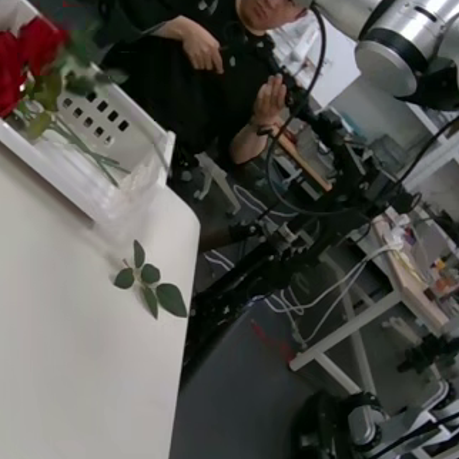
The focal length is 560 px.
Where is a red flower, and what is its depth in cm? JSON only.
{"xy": [40, 44], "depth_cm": 83.5}
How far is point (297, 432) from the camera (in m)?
2.469
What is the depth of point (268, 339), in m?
3.009
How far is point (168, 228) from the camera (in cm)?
102.2
